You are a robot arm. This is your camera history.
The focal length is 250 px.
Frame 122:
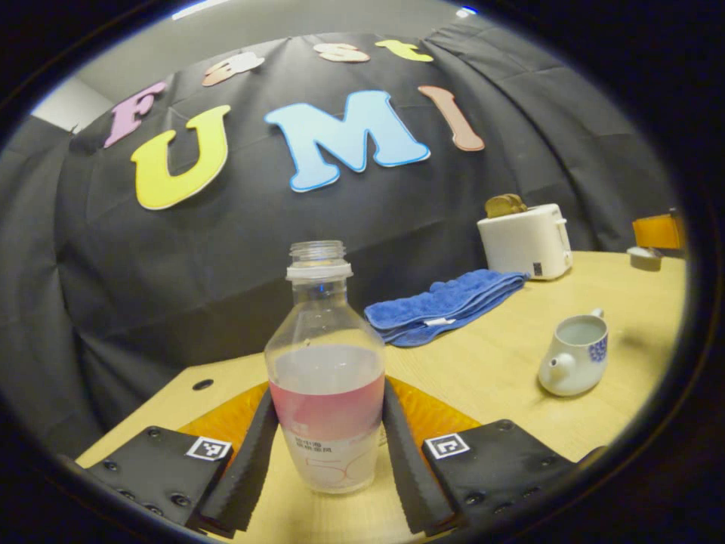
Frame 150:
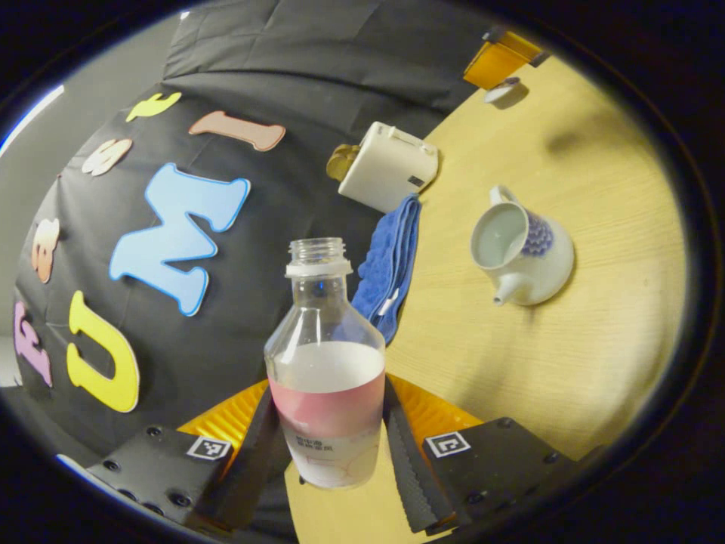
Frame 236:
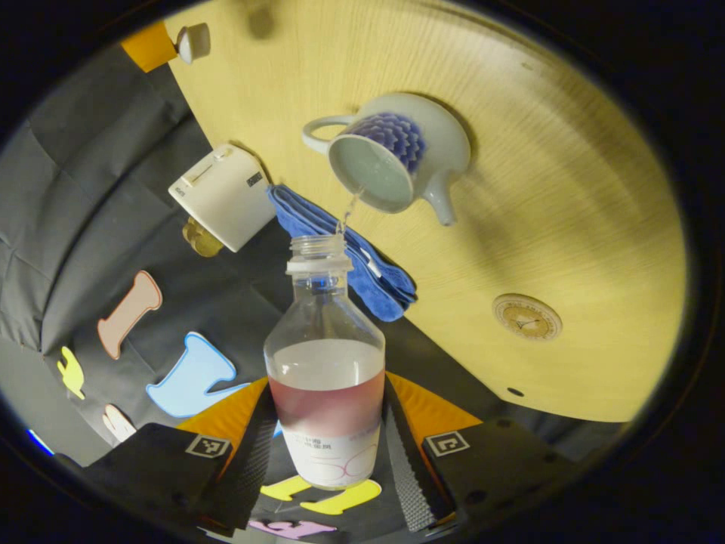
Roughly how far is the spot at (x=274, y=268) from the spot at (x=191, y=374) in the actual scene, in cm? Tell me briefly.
Somewhere around 39.2 cm.
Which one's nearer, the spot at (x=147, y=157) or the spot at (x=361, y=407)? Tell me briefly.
The spot at (x=361, y=407) is the nearer one.
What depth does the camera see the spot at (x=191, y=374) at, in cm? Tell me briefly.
Roughly 45.1 cm.
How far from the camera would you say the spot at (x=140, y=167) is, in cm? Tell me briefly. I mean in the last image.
37.1 cm.
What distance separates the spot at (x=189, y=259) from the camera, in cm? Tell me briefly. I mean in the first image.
Somewhere near 49.4 cm.
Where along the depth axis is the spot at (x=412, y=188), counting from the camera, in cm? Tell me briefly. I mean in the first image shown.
I'd say 60.6 cm.
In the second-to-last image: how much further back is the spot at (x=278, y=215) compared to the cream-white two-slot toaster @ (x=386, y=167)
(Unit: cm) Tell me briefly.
My estimate is 10.2 cm.
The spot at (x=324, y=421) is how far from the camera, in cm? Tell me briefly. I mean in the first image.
Its depth is about 9.4 cm.
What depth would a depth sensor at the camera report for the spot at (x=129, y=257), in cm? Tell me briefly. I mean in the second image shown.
Looks like 40.2 cm.
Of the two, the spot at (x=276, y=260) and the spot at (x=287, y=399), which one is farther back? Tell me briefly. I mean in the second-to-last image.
The farther one is the spot at (x=276, y=260).
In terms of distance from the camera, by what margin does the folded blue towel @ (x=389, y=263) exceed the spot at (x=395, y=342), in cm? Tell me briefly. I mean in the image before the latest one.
Around 8.5 cm deeper.
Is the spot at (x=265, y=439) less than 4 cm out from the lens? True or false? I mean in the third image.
False
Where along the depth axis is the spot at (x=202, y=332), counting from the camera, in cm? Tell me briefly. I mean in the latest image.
Approximately 49.0 cm.
